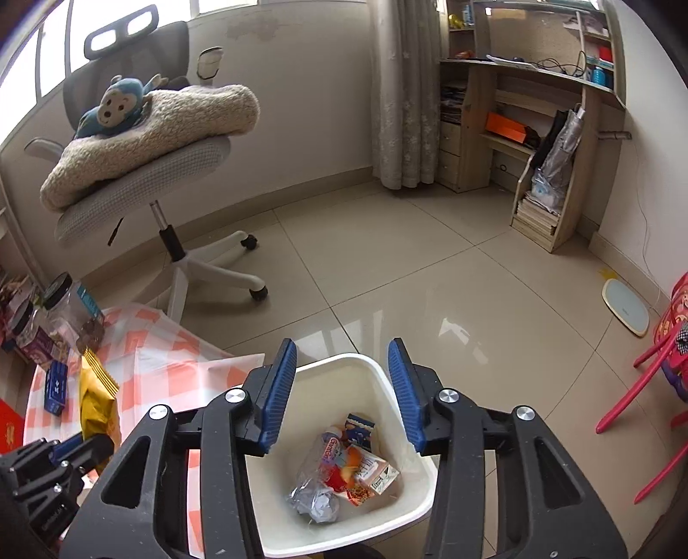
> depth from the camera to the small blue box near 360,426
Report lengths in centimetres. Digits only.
41.0
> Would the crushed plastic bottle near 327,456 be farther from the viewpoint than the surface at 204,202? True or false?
False
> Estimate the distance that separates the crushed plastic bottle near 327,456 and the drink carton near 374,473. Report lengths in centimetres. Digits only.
8.6
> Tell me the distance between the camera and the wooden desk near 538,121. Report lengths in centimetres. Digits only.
85.2
